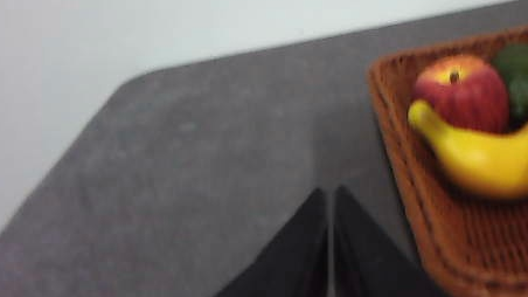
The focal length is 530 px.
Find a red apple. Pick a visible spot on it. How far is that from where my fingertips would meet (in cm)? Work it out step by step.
Where the fingertips would meet: at (335, 203), depth ≈ 12.3 cm
Red apple: at (464, 89), depth ≈ 36.2 cm
Forward = object depth - fingertip depth = 36.2 - 12.3 = 23.9 cm
Right of the fingertips ≈ 9.0 cm
Down from the fingertips ≈ -2.0 cm
Distance = √(forward² + right² + down²) = √(23.9² + 9.0² + (-2.0)²) = 25.6 cm
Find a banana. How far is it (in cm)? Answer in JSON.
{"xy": [494, 167], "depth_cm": 31.3}
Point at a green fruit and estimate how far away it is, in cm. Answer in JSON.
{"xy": [526, 66], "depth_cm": 40.7}
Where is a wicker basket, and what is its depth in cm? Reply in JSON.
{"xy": [502, 256], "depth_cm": 30.3}
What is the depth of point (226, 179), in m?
0.452
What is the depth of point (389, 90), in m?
0.425
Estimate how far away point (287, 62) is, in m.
0.687
